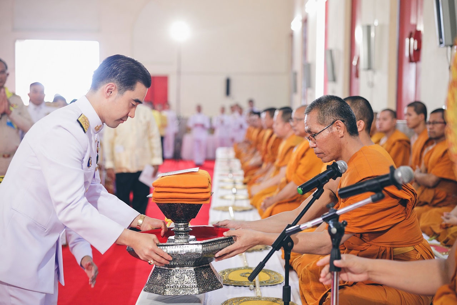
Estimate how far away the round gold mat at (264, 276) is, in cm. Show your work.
Edges: (220, 276), (283, 276)
Physical span across the line of sight ≈ 35.7 cm
Span in the image = 283 - 220 = 63 px
Focal length ≈ 450 px
Distance = focal length · physical span / span in the image = 450 · 35.7 / 63 = 255.0 cm
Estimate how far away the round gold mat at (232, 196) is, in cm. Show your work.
Edges: (219, 196), (248, 197)
Physical span across the line of sight ≈ 32.8 cm
Span in the image = √((248 - 219)² + (197 - 196)²) = 29 px
Distance = focal length · physical span / span in the image = 450 · 32.8 / 29 = 509.0 cm
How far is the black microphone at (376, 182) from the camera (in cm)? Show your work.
Edges: (338, 190), (413, 177)
Physical span across the line of sight ≈ 21.8 cm
Span in the image = √((413 - 338)² + (190 - 177)²) = 76 px
Distance = focal length · physical span / span in the image = 450 · 21.8 / 76 = 129.1 cm
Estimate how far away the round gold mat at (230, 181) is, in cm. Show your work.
Edges: (218, 180), (242, 181)
Physical span across the line of sight ≈ 35.0 cm
Span in the image = √((242 - 218)² + (181 - 180)²) = 24 px
Distance = focal length · physical span / span in the image = 450 · 35.0 / 24 = 656.2 cm
